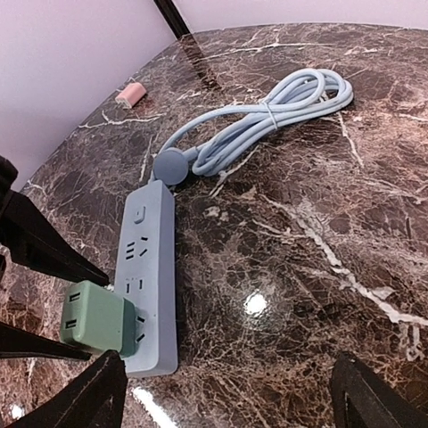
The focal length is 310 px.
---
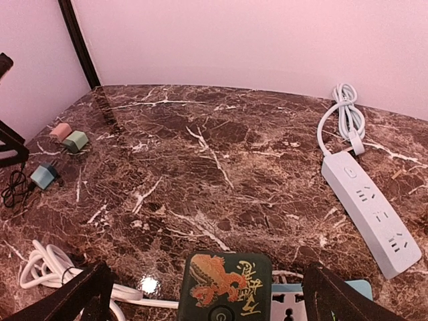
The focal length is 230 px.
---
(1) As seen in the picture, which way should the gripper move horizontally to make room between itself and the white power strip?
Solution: Left
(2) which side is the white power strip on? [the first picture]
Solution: Left
